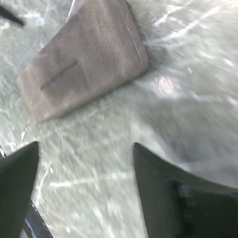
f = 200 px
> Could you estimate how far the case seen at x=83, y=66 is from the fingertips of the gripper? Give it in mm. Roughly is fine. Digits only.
68
